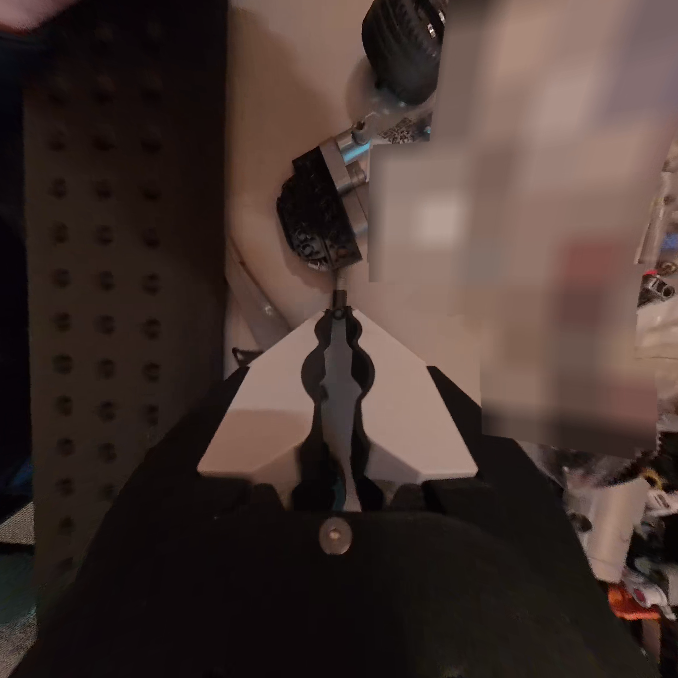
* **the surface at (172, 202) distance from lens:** 13.6 cm
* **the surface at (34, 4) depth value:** 12.2 cm
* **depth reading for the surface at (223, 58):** 14.1 cm
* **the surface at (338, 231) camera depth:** 13.8 cm
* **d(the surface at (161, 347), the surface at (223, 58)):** 14.6 cm
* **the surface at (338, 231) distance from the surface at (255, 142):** 7.2 cm
